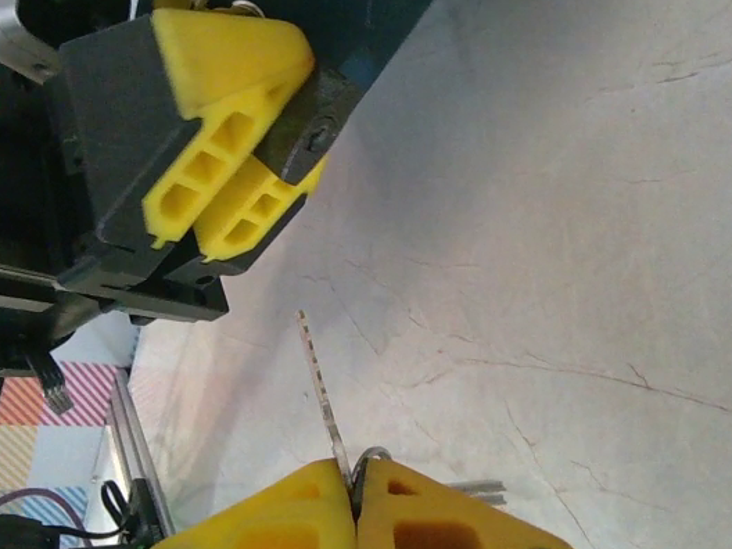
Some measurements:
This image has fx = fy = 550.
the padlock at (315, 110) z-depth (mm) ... 142
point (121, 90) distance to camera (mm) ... 132
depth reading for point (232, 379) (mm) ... 358
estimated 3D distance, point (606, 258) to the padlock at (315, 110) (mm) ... 89
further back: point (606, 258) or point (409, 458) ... point (409, 458)
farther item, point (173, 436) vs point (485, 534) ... point (173, 436)
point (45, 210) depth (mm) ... 145
